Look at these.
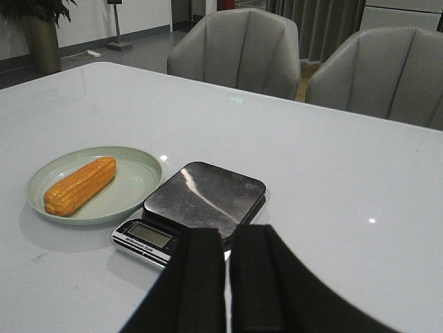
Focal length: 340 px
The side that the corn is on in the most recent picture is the left.
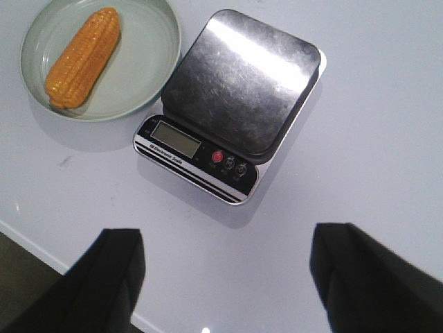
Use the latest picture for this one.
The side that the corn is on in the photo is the left.
